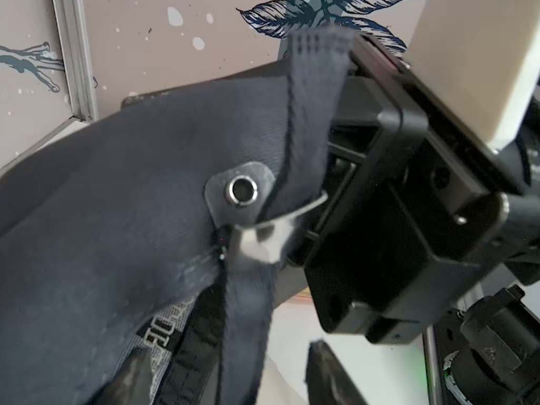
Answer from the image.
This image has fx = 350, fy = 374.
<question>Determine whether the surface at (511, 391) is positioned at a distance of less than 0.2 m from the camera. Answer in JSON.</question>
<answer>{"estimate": false}</answer>
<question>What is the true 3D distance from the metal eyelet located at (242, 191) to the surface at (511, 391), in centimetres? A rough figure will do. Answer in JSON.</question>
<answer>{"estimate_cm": 44}</answer>
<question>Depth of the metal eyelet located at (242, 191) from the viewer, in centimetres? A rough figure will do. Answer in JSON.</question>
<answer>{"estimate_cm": 8}</answer>
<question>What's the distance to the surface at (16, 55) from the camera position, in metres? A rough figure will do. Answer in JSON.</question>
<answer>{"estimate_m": 0.59}</answer>
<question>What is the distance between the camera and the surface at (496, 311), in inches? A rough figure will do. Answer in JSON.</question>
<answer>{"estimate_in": 16}</answer>
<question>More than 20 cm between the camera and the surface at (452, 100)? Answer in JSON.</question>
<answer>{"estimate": false}</answer>
